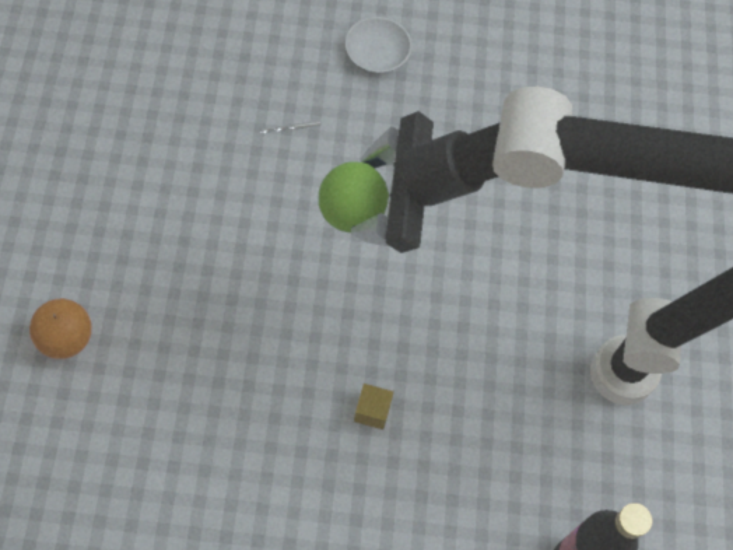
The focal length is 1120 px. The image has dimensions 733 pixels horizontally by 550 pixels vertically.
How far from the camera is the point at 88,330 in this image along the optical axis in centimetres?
131.6

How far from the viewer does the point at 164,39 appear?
154.4cm

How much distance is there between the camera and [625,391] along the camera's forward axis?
1339 mm

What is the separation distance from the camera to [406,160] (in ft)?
3.42

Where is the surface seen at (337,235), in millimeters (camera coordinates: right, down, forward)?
(-37, -50, 1437)

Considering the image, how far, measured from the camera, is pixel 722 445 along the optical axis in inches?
53.42

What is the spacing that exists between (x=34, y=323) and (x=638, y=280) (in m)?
0.75

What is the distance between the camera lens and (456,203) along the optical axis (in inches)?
57.82

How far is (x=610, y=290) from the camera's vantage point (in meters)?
1.43

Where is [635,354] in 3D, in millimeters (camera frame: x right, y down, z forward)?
(296, 88, 1242)

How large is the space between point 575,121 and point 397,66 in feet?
1.96

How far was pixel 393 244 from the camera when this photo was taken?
1.04 metres

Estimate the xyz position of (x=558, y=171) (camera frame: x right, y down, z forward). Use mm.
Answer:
(164, -89, 962)

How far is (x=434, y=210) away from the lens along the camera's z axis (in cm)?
146.2

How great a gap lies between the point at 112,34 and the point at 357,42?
0.34m

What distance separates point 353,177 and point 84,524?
1.698 ft
